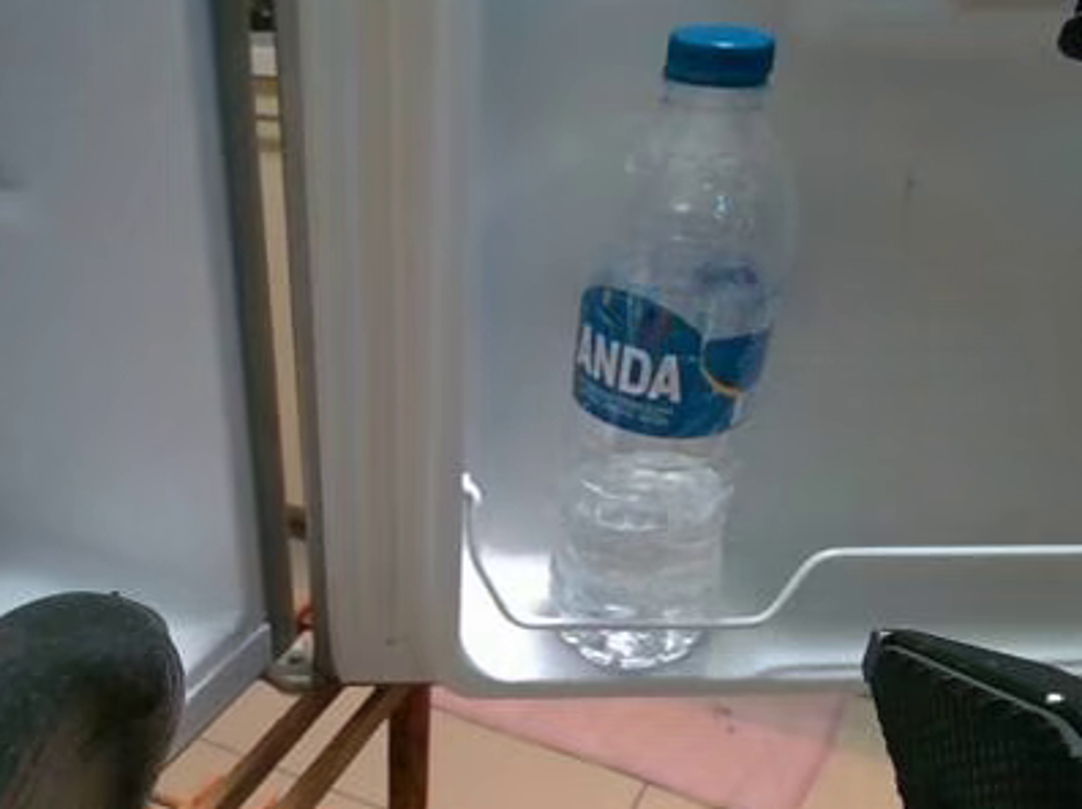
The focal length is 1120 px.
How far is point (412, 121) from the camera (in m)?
0.338
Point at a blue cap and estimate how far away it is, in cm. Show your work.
Location: (707, 53)
Edge pixels: (669, 55), (772, 55)
Apparent size = 772 − 669 = 103 px
True size ≈ 2.8 cm
Distance from the camera = focal length × true size / apparent size = 1120 × 2.8 / 103 = 30.4 cm
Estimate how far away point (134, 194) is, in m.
0.418
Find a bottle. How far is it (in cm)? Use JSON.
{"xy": [682, 298], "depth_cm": 33.8}
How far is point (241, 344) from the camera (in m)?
0.443
